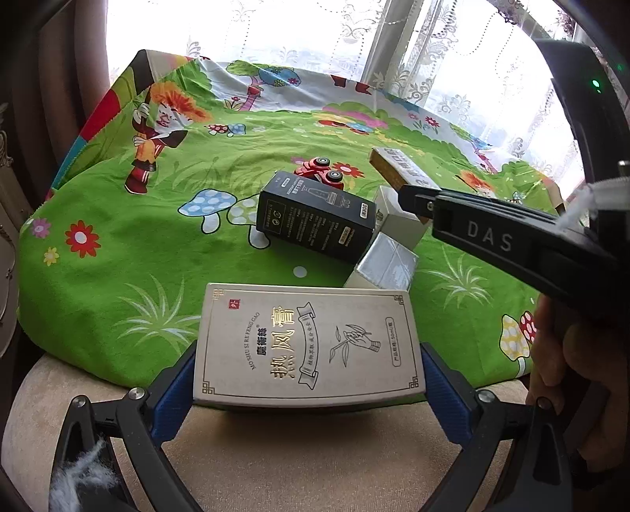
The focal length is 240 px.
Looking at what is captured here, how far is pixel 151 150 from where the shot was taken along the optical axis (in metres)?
0.20

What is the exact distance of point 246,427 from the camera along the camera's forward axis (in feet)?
0.36

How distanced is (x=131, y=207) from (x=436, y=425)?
29.3 centimetres

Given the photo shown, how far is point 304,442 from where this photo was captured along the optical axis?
11.0 centimetres

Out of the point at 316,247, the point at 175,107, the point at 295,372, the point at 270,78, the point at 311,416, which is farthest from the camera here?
the point at 270,78

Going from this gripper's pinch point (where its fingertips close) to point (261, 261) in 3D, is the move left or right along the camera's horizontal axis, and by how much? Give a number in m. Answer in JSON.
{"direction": "left", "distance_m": 0.035}

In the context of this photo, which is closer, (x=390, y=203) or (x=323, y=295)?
(x=323, y=295)

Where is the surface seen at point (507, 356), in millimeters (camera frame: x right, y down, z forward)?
(192, 82, 168)

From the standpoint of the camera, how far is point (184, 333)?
0.13 metres

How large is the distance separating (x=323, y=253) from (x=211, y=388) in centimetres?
13.2

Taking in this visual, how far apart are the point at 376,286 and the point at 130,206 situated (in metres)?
0.21

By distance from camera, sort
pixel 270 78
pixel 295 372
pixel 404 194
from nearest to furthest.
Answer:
pixel 295 372
pixel 404 194
pixel 270 78

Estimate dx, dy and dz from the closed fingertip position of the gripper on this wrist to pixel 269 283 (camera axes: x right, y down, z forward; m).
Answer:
(-0.028, -0.027, 0.035)

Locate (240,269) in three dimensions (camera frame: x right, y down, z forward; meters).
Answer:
(-0.049, -0.002, 0.167)

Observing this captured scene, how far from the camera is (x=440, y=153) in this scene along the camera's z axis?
0.44 m

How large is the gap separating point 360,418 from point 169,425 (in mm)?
106

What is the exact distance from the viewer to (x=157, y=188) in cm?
19.5

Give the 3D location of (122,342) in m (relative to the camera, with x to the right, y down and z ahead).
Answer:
(-0.118, 0.044, 0.113)

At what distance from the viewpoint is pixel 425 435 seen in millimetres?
121

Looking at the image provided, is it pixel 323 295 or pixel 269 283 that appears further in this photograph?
pixel 269 283

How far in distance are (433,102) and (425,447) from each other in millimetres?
736

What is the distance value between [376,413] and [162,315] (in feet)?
0.49

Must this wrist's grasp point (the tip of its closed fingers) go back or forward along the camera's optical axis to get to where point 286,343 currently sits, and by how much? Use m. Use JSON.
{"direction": "back", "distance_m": 0.038}

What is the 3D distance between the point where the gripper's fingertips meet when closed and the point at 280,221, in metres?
0.09

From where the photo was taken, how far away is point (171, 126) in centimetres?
27.1

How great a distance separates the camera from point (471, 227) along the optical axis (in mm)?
74
